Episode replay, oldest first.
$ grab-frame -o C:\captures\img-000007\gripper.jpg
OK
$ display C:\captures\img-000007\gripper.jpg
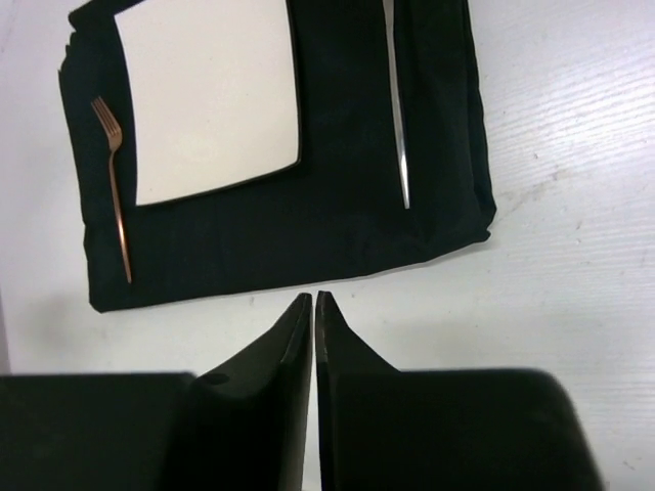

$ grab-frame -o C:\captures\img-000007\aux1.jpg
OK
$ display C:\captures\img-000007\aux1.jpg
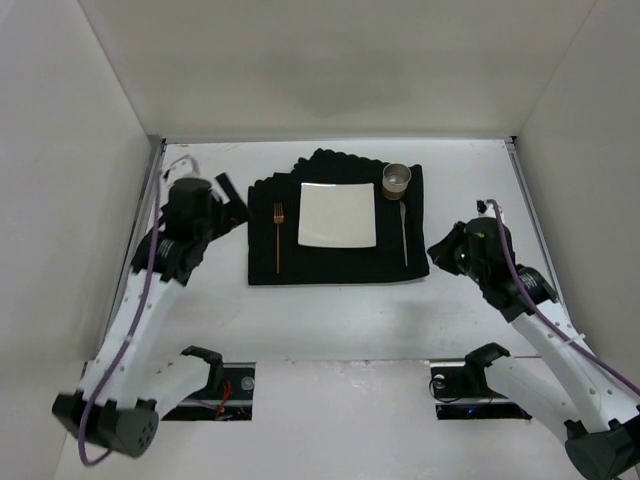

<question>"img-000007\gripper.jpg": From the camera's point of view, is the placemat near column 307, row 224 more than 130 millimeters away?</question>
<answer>Yes</answer>
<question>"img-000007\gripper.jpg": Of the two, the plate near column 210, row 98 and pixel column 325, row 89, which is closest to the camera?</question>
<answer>Pixel column 325, row 89</answer>
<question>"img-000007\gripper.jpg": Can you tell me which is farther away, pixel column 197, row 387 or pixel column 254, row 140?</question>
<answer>Pixel column 254, row 140</answer>
